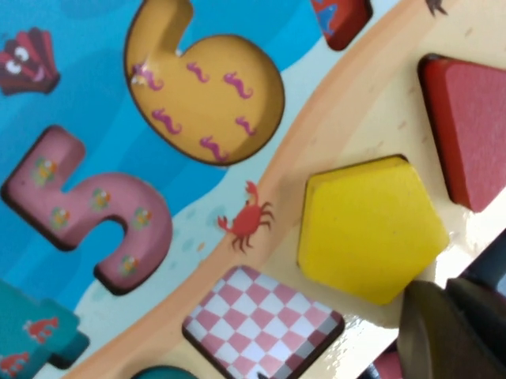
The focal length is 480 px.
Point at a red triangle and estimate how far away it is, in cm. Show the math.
Position in the image: (470, 134)
Opposite edges: (462, 61), (462, 204)
Apparent size = 204 − 61 = 143 px
Real size ≈ 3.3 cm
Distance = focal length × real size / apparent size = 480 × 3.3 / 143 = 11.1 cm
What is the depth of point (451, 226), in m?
0.12
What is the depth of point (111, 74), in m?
0.10
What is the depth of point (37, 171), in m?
0.11
